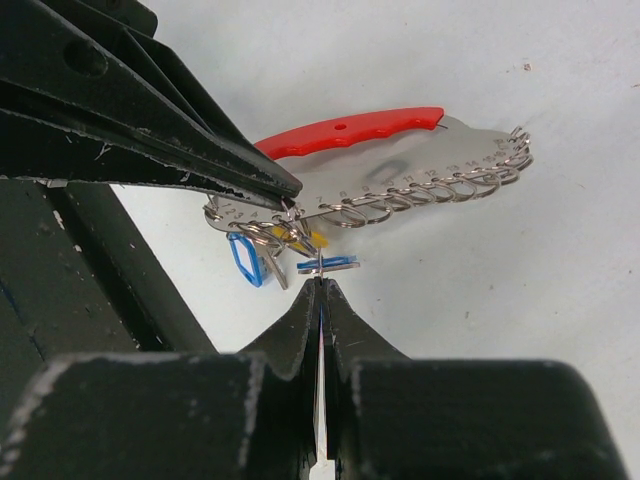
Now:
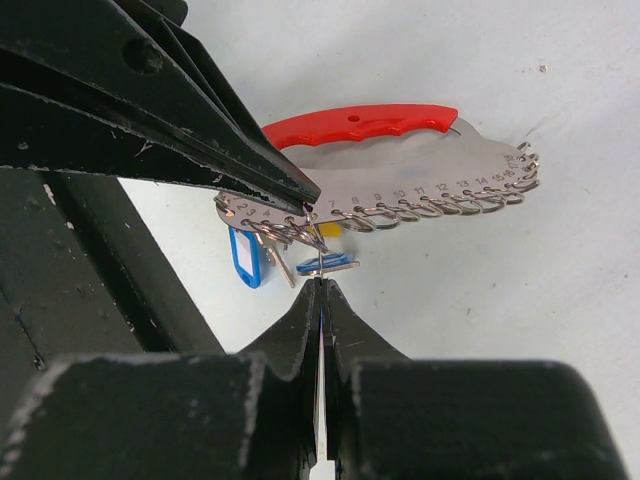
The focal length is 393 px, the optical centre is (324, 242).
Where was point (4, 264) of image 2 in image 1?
[19, 288]
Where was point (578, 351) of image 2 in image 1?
[585, 352]
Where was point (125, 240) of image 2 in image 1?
[130, 260]
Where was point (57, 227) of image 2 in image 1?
[66, 250]
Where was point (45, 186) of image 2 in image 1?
[55, 212]
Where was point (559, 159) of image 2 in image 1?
[550, 156]
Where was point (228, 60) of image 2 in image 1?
[219, 82]
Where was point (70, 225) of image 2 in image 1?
[78, 248]
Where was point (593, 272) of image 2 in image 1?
[595, 269]
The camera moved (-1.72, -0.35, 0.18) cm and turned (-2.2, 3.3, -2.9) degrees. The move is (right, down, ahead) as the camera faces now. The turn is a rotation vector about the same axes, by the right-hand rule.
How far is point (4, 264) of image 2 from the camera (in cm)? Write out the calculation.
In image 1: (19, 288)
Lens distortion: small
With the camera's turn undone = (19, 288) rotated by (2.2, -3.3, 2.9) degrees = (-20, 258)
Parallax in x = -20 - 4 = -24 px
Pixels from centre = -20 - 324 = -344 px
Depth = (focal length * move right - pixels from centre * move ahead) / parallax = (393 * (-1.72) - (-344) * 0.18) / (-24) = (-675.96 - (-61.92)) / (-24) = -614.04 / (-24) = 25.6 cm
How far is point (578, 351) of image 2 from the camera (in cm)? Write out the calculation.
In image 1: (585, 352)
Lens distortion: small
With the camera's turn undone = (585, 352) rotated by (2.2, -3.3, 2.9) degrees = (546, 344)
Parallax in x = 546 - 578 = -32 px
Pixels from centre = 546 - 324 = 222 px
Depth = (focal length * move right - pixels from centre * move ahead) / parallax = (393 * (-1.72) - 222 * 0.18) / (-32) = (-675.96 - 39.96) / (-32) = -715.92 / (-32) = 22.4 cm
